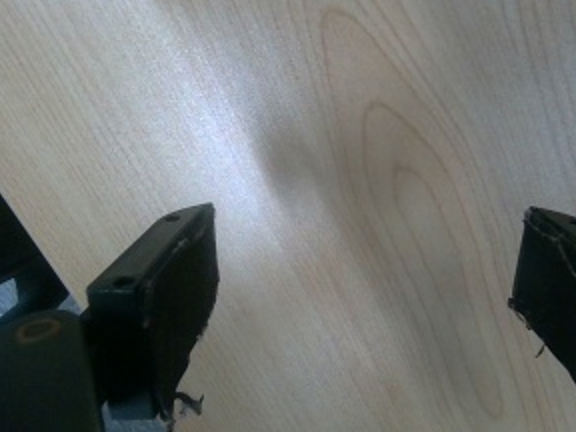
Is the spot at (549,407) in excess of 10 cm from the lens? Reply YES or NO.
YES
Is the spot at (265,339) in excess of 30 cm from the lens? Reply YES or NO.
NO
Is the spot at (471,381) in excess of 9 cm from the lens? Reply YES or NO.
YES
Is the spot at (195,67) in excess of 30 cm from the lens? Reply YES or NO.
NO
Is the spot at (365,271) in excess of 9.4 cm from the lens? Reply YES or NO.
YES
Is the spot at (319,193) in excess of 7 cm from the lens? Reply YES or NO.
YES
